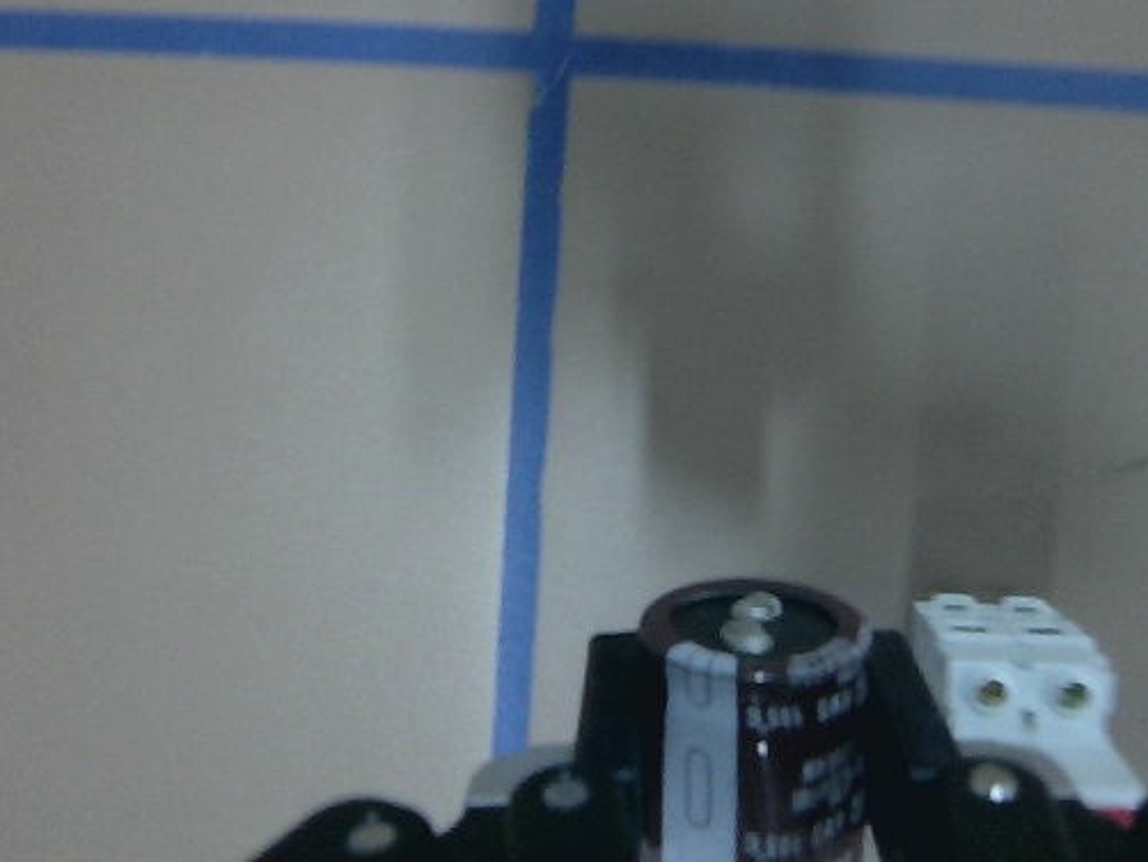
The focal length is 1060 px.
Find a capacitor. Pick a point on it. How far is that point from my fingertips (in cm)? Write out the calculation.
Where the fingertips would meet: at (743, 696), depth ≈ 16.0 cm
Capacitor: at (764, 684), depth ≈ 13.3 cm
Forward = object depth − fingertip depth = 13.3 − 16.0 = -2.7 cm
Right of the fingertips ≈ 0.1 cm
Down from the fingertips ≈ -1.2 cm
Straight-line distance = √(forward² + right² + down²) = √((-2.7)² + 0.1² + (-1.2)²) = 3.0 cm
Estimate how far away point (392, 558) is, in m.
0.256
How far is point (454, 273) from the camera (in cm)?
24.9
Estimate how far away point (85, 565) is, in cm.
25.8
